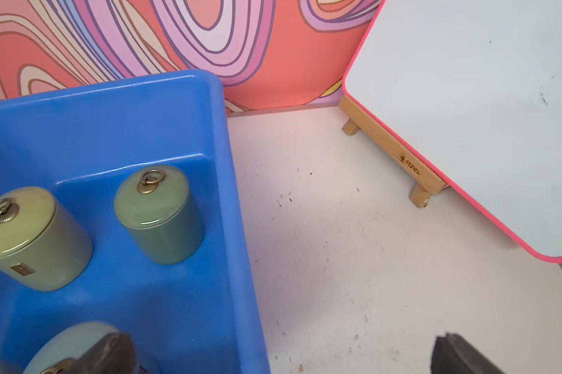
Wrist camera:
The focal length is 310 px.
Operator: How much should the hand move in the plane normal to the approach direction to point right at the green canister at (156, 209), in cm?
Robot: 14.0 cm to the left, 8.7 cm down.
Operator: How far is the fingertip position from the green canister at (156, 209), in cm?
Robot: Roughly 26.9 cm.
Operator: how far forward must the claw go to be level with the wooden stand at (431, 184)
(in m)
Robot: Roughly 0.281 m.
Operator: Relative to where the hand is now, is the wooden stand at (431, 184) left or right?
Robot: Right.
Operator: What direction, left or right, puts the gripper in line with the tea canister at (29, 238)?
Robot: Left.
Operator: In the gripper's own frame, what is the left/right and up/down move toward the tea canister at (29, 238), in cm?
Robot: 26.2 cm to the left, 10.5 cm down.
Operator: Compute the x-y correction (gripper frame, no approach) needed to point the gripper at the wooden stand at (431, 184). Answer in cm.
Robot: 17.4 cm to the right, 9.5 cm down.
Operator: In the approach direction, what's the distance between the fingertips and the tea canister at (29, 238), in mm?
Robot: Roughly 188 mm.
